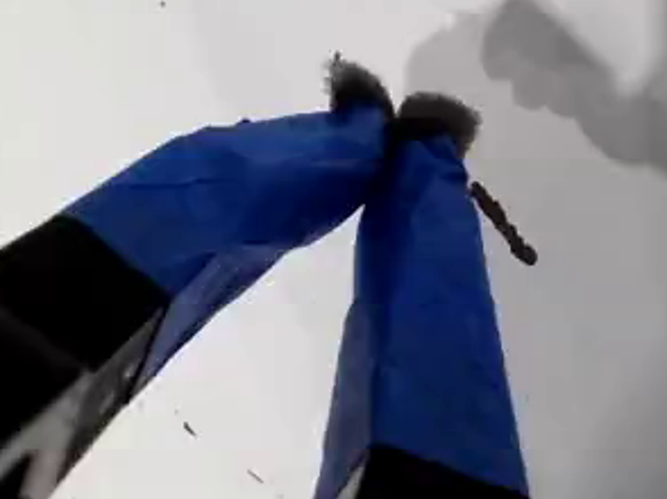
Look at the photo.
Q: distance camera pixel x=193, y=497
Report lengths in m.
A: 0.273 m
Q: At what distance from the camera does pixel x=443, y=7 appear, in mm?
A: 197 mm
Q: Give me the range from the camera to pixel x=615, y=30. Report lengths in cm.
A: 17.5 cm
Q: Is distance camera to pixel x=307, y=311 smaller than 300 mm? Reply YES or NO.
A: YES
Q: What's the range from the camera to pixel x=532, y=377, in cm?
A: 19.9 cm
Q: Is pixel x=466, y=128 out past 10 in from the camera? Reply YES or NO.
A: NO
